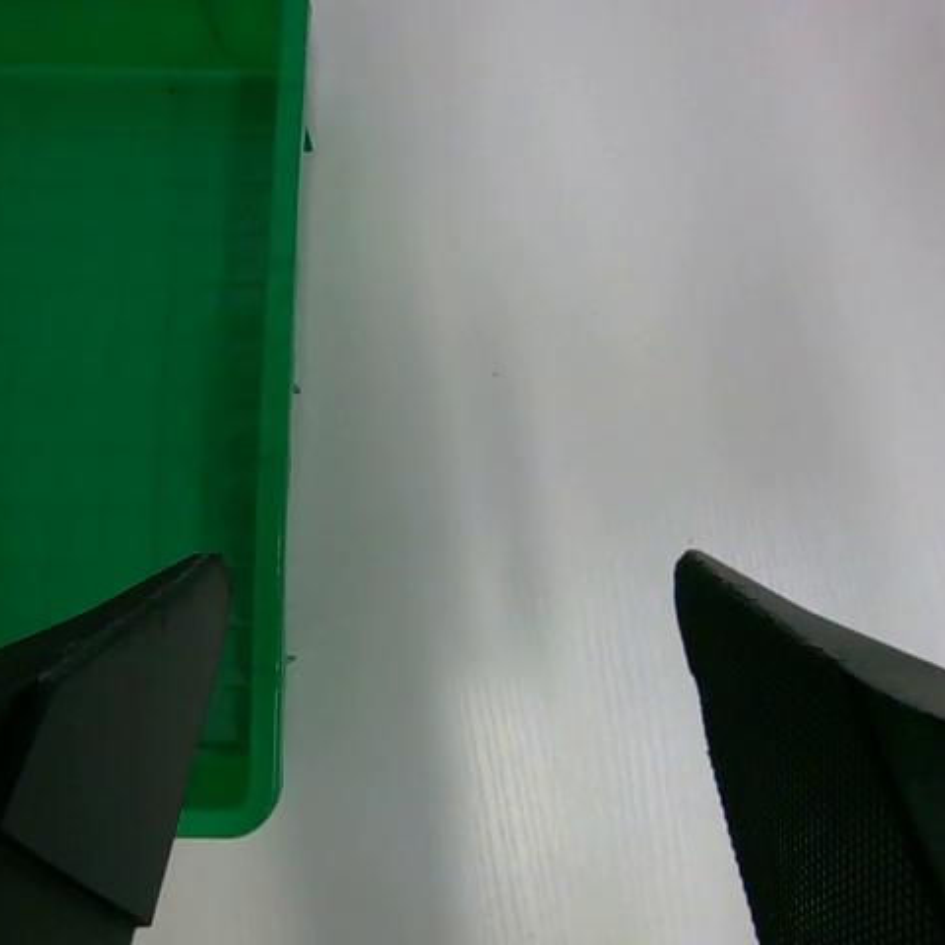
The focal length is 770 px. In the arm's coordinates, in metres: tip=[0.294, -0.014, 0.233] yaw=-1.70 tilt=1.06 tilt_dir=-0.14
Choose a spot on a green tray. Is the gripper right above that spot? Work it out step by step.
Green tray: at (50, 186)
Going straight down, the gripper lands at: (442, 601)
Error right in the picture ≈ -0.195 m
Error up in the picture ≈ 0.206 m
Picture right, in the arm's axes = (cos(yaw), sin(yaw)) = (cos(-1.70), sin(-1.70)) = (-0.129, -0.992)
Picture up, in the arm's axes = (-sin(yaw), cos(yaw)) = (0.992, -0.129)
Move = error right × picture right + error up × picture up = -0.195 × (-0.129, -0.992) + 0.206 × (0.992, -0.129) = (0.230, 0.167) m
Target = tip + move = (0.294, -0.014) + (0.230, 0.167) = (0.524, 0.153) m
Length of the move = √(0.230² + 0.167²) = 0.284 m
Lined up (within 0.02 m)? 0.284 ≥ 0.02, so no
